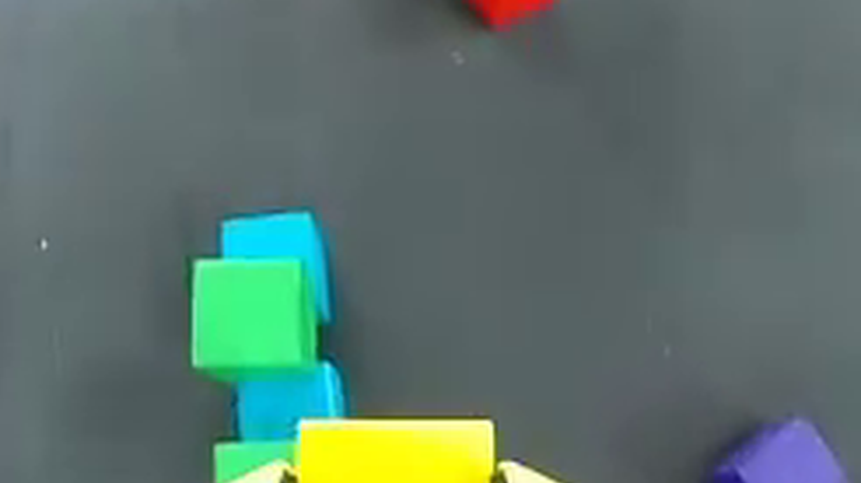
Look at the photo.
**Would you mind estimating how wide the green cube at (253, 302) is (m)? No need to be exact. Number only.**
0.03

